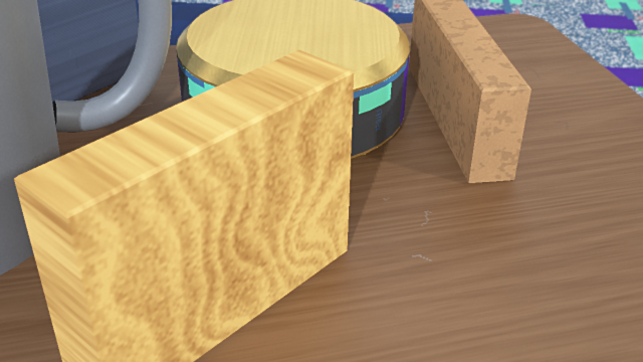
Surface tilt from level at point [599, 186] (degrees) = 0
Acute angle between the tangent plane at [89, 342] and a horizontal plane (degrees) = 90
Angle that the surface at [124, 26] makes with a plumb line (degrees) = 0
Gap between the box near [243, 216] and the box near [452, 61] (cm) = 6
